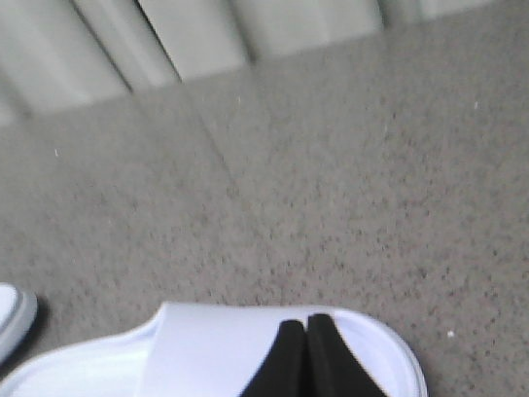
What's the distance to the slipper at (15,306) from the camera position? Answer: 31 cm
Sideways adjustment for the slipper at (15,306)? Answer: 19 cm to the left
